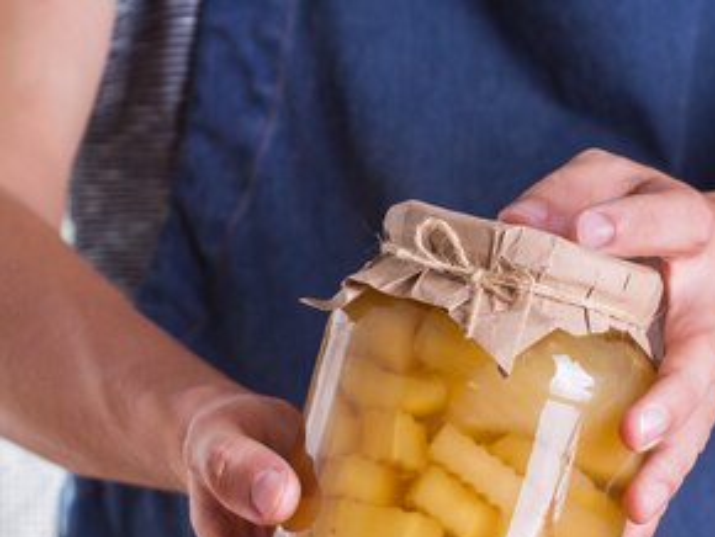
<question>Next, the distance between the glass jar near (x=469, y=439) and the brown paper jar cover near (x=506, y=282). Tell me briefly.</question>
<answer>0.05 m or so.</answer>
